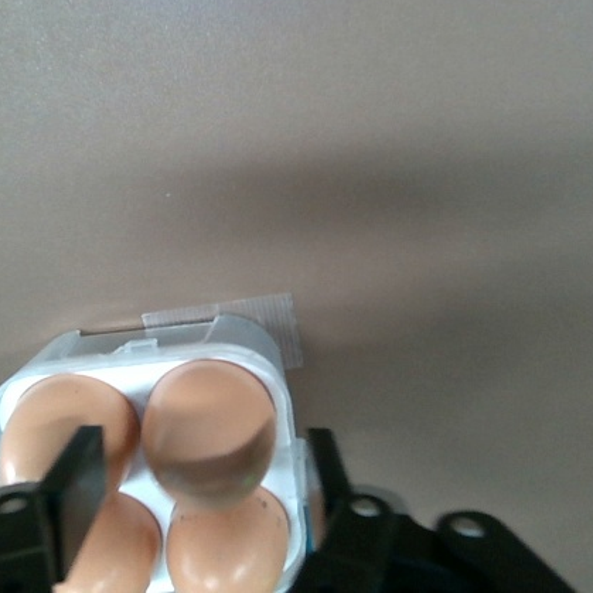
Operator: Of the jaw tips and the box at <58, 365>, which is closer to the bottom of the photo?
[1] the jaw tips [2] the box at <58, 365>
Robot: [1]
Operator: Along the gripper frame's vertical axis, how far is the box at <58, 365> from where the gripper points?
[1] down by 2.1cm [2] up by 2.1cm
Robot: [2]
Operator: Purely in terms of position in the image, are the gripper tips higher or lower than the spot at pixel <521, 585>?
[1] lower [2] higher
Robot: [2]
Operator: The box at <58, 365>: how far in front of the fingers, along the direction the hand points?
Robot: 2.0cm
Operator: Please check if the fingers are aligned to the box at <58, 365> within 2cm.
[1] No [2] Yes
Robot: [1]
